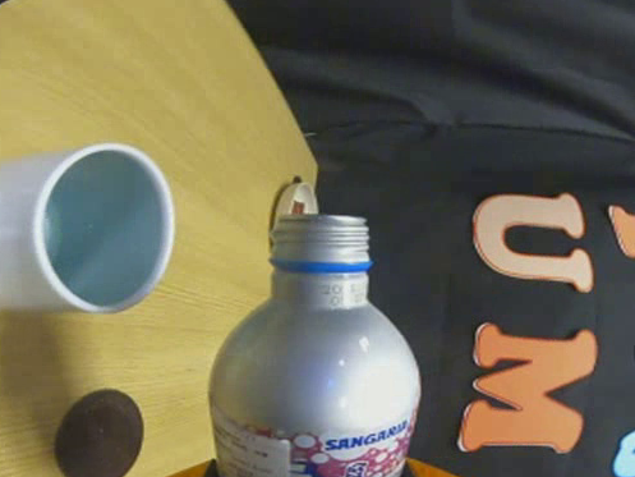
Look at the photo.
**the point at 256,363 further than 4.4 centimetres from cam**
Yes

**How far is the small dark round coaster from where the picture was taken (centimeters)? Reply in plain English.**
From the lens, the small dark round coaster is about 24.3 centimetres away.

